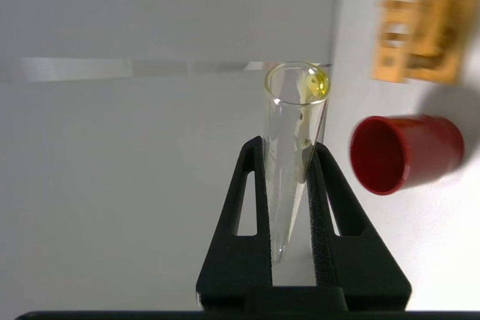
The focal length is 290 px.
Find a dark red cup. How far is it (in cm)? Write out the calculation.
Location: (405, 147)
Opposite edges: (406, 116), (408, 187)
Apparent size = √((408 - 406)² + (187 - 116)²) = 71 px
Real size ≈ 6.9 cm
Distance = focal length × real size / apparent size = 290 × 6.9 / 71 = 28.2 cm
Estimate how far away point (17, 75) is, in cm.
34.0
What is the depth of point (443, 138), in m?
0.29
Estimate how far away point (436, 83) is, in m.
0.32
